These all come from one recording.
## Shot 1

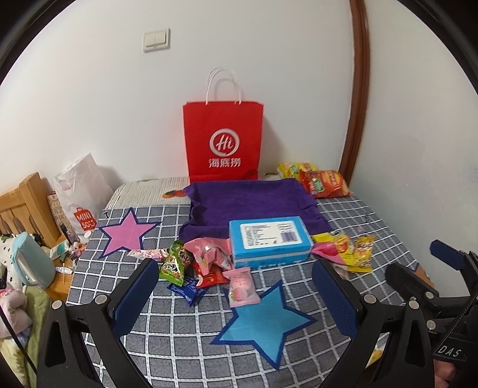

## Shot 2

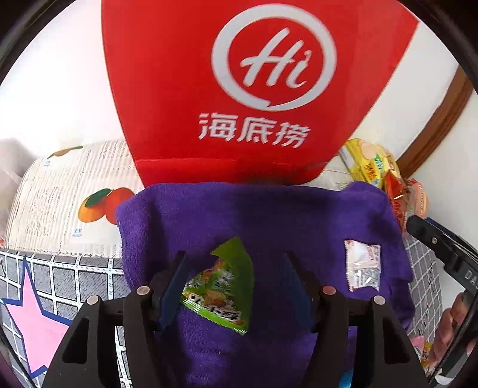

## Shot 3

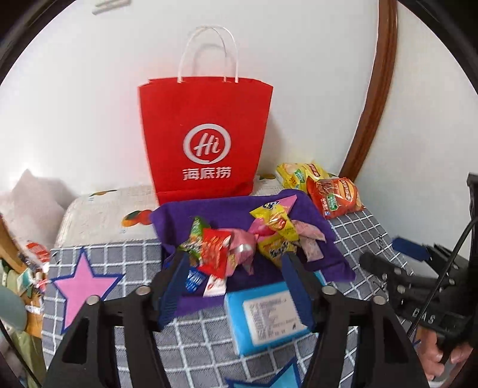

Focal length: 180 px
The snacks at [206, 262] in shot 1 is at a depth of 30 centimetres.
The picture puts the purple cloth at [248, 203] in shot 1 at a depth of 52 centimetres.
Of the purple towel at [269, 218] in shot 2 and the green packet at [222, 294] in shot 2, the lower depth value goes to the green packet.
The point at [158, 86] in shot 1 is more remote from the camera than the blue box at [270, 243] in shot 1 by 13 centimetres.
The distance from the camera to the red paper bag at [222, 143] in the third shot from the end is 50 centimetres.
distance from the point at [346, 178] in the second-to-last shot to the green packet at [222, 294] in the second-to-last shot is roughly 28 centimetres
